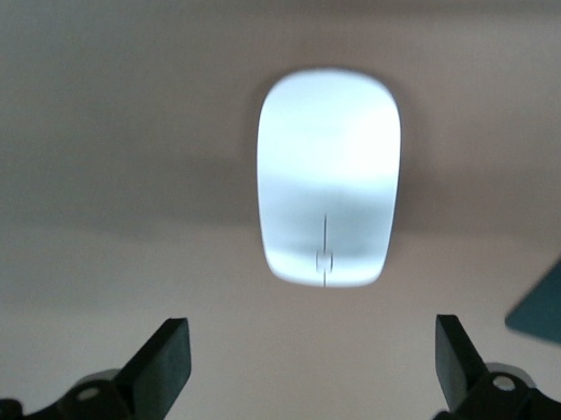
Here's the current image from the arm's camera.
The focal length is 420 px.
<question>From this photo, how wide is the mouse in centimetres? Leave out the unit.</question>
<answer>6.0</answer>
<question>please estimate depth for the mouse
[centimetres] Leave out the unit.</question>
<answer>16.8</answer>
